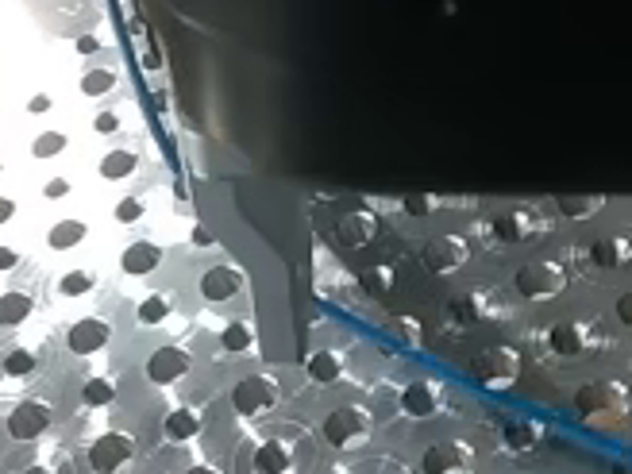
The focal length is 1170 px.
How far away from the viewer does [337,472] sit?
20.1 cm

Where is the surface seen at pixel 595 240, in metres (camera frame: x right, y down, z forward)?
(0.052, 0.001, 0.215)

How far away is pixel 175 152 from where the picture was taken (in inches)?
10.18

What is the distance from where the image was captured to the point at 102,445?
218 mm

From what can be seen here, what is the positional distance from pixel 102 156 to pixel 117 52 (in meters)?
0.032

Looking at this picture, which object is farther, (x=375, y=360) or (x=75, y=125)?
(x=75, y=125)

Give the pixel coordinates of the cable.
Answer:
(576, 437)

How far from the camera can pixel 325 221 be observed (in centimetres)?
23.5

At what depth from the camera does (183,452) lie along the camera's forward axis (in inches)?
8.35

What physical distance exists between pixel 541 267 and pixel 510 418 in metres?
0.032

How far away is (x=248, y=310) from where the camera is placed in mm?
227

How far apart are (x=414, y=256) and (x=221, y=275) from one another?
0.039m

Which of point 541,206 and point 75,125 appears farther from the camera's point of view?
point 75,125

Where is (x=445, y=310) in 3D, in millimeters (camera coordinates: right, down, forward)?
(24, 14, 215)

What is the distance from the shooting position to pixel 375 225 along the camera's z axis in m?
0.231

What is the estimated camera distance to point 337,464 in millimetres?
202

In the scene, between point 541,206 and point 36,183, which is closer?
point 541,206

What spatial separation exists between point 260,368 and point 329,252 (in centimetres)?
2.7
